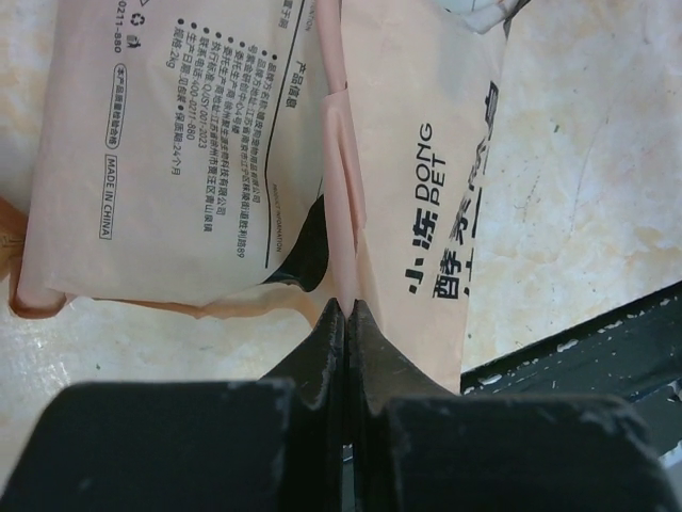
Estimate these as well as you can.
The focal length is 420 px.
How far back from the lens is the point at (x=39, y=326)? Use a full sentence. The distance from the camera to the point at (x=39, y=326) is 19.6 centimeters.
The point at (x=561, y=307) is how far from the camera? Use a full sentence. The point at (x=561, y=307) appears at a camera distance of 28.5 centimeters.
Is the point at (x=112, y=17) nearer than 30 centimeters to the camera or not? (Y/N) Y.
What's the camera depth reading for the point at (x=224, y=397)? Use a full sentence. The scene depth at the point at (x=224, y=397) is 3.4 centimeters.
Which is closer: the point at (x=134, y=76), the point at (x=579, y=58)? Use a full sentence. Of the two, the point at (x=134, y=76) and the point at (x=579, y=58), the one nearest the camera is the point at (x=134, y=76).
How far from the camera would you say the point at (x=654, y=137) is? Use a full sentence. The depth of the point at (x=654, y=137) is 30.0 centimeters.
